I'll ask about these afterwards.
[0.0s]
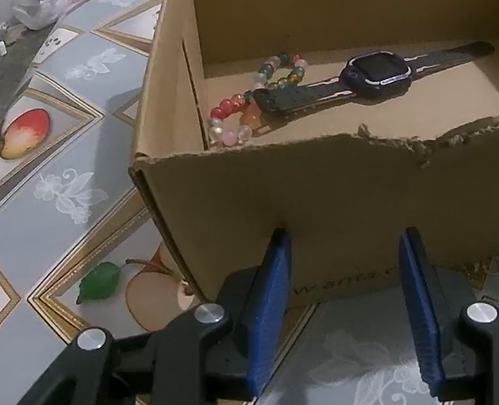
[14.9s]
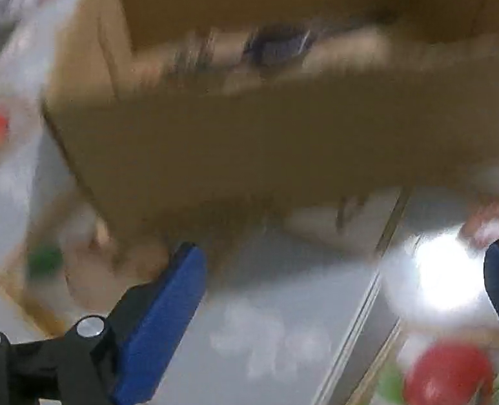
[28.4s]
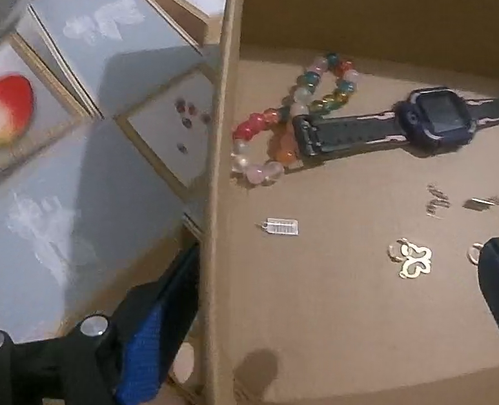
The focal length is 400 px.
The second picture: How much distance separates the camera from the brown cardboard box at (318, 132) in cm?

Around 17.9 cm.

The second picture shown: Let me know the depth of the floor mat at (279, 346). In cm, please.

Approximately 19.3 cm.

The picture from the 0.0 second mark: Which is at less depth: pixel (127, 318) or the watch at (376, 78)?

Pixel (127, 318) sits closer.

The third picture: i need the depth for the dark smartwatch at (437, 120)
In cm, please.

The dark smartwatch at (437, 120) sits about 21.4 cm away.

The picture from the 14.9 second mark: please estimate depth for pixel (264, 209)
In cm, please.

The depth is 22.5 cm.

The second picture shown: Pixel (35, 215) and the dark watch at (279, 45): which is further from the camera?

The dark watch at (279, 45) is deeper.

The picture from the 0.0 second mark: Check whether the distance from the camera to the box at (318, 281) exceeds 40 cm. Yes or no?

No.

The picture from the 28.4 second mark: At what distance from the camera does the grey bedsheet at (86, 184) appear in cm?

Roughly 20.2 cm from the viewpoint.

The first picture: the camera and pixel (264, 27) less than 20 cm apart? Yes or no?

No.

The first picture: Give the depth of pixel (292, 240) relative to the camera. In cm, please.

Depth: 13.0 cm.

